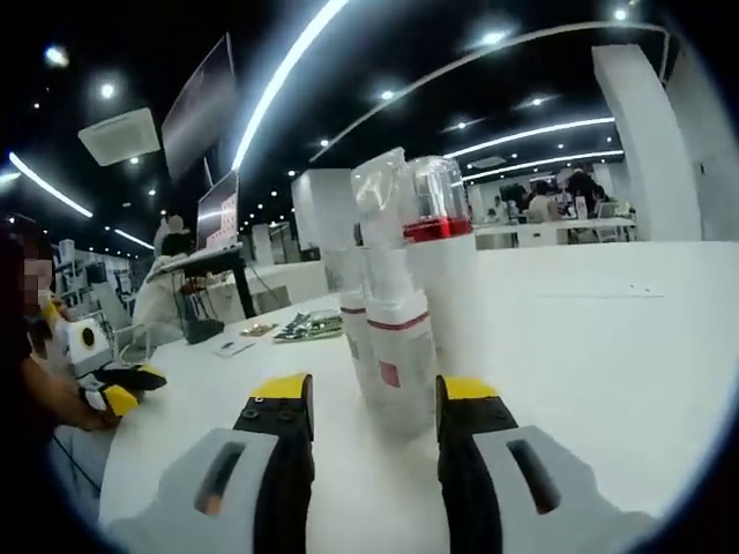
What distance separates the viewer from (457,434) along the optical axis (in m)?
0.062

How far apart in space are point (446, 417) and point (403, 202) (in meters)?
0.130

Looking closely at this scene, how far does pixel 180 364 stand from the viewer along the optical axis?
0.284 m

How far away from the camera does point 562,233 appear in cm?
189.2

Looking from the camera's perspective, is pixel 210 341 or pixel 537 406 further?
pixel 210 341

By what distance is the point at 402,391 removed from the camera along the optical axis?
135 mm

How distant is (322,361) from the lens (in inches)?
11.16

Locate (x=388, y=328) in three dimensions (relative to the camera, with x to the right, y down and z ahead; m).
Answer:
(0.008, 0.031, 0.129)

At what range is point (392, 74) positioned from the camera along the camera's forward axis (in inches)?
87.60

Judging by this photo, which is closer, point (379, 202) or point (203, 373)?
point (379, 202)

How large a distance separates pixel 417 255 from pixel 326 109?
11.667ft

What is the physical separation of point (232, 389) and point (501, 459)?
0.277 metres

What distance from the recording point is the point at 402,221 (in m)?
0.162

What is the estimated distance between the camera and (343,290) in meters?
0.167

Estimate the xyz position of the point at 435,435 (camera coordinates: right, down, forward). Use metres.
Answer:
(0.042, 0.113, 0.136)

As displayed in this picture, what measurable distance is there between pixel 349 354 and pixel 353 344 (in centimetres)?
13.8

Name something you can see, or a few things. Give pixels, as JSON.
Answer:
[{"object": "red band", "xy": [398, 323]}]

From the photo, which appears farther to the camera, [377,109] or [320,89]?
[377,109]
